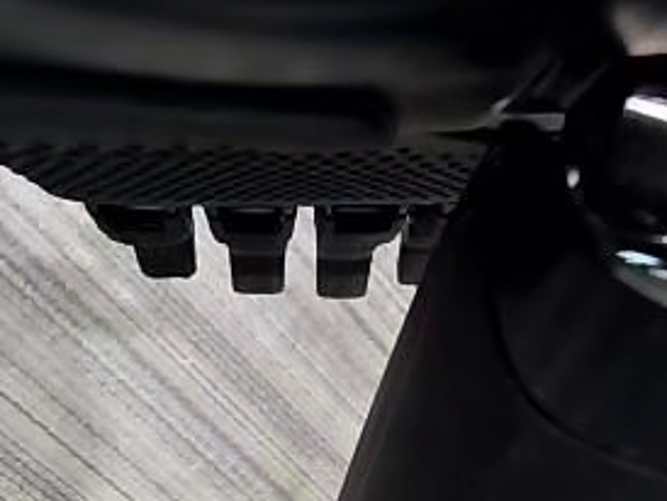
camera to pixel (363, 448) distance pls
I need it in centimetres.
Approximately 7.2 centimetres.
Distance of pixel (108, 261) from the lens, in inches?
Approximately 22.2 inches.
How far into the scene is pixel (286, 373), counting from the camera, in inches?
About 24.9 inches from the camera.
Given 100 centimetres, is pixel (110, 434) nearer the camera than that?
yes
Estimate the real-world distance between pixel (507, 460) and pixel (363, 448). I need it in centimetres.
I'd say 1.7 centimetres.
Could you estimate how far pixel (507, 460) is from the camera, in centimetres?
About 5.9 centimetres.
